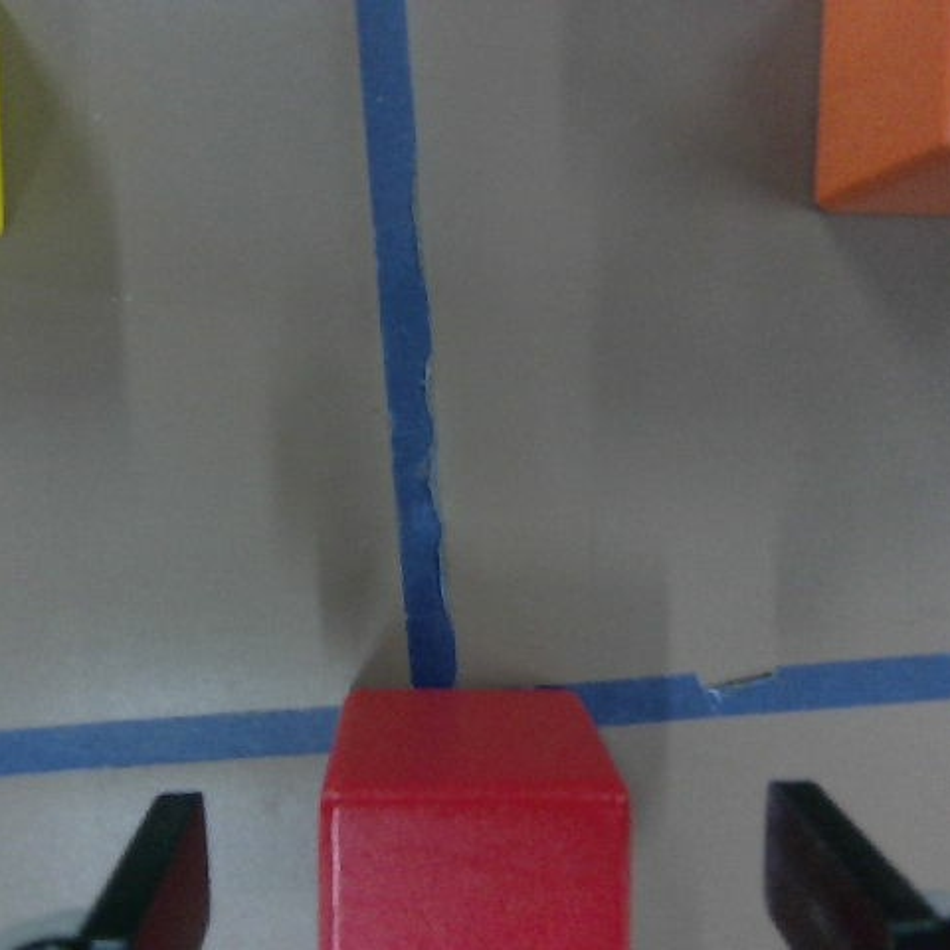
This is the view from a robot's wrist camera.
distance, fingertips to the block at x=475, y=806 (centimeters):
2
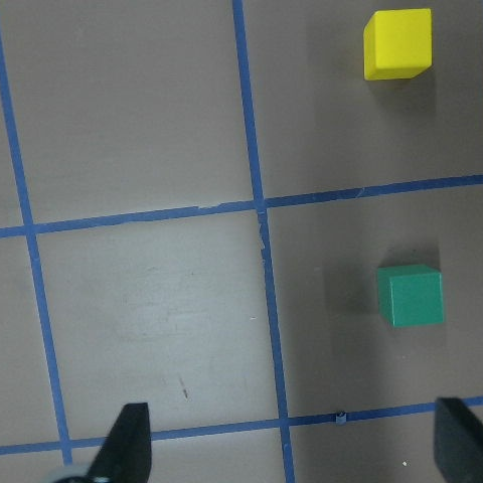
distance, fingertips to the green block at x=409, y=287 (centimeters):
31
